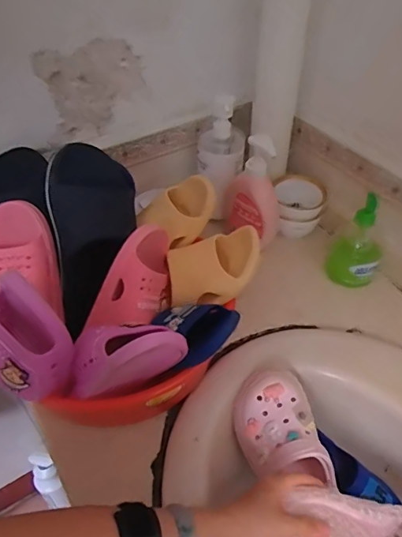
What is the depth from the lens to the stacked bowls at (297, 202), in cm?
84.8
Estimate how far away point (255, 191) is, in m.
0.751
